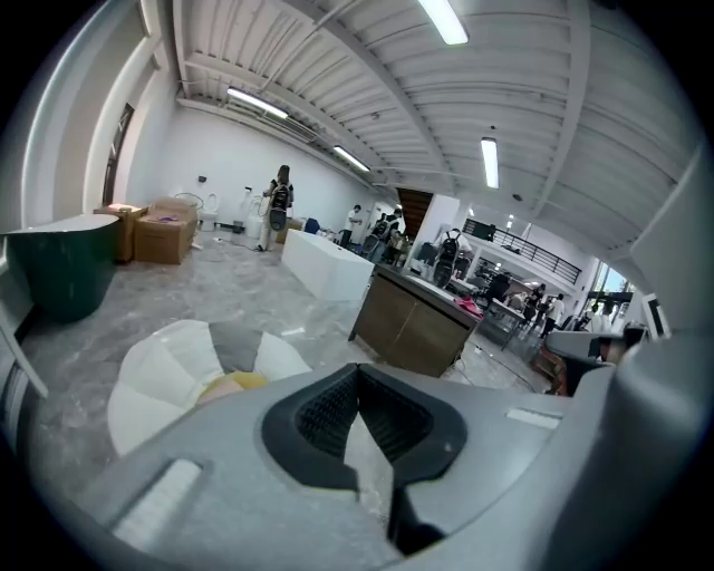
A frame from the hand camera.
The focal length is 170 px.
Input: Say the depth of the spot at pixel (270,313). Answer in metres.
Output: Looking through the camera, the spot at pixel (270,313) is about 1.431 m away.
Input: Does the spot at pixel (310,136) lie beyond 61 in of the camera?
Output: Yes
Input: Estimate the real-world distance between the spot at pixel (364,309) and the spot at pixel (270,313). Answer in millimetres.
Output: A straight line from the spot at pixel (364,309) to the spot at pixel (270,313) would be 848 mm long.
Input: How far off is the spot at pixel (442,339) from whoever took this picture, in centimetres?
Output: The distance from the camera to the spot at pixel (442,339) is 92.9 cm.
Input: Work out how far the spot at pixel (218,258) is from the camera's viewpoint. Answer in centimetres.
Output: From the lens, the spot at pixel (218,258) is about 196.4 cm away.
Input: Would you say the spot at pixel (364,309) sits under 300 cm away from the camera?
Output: Yes
